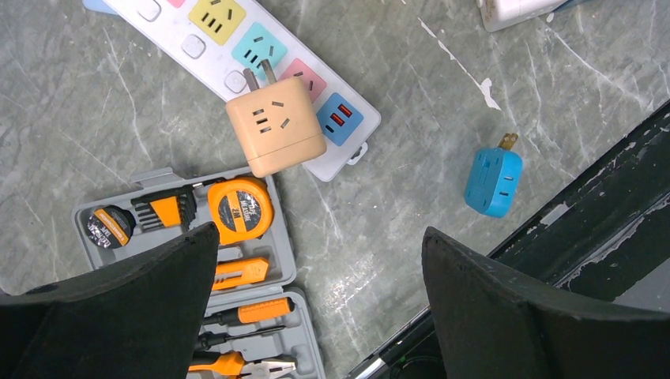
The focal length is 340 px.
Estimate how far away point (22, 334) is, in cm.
5.5
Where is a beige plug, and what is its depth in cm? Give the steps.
Position in the image: (271, 114)
Edge pixels: (235, 131), (310, 100)
Span in the image = sqrt((310 - 235)^2 + (131 - 100)^2) = 81 px
Real span ≈ 5.5 cm
Depth = focal length * real span / span in the image = 340 * 5.5 / 81 = 23.1 cm
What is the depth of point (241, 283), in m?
0.333
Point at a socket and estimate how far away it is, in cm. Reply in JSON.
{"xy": [217, 16], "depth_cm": 26.8}
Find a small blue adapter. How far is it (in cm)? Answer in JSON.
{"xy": [496, 170], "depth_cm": 27.6}
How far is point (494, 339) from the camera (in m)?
0.081
